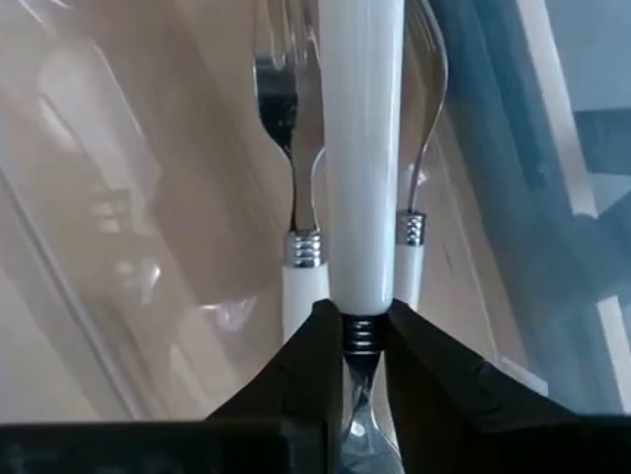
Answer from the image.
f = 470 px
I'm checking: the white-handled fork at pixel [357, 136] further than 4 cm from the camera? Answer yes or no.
Yes
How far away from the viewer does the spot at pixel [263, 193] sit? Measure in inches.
5.6 in
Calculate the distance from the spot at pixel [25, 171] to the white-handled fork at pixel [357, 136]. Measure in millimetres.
94 mm
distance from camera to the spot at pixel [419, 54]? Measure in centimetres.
13.6 cm
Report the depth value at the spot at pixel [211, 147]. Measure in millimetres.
137 mm
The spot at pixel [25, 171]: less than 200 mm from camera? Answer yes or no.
Yes
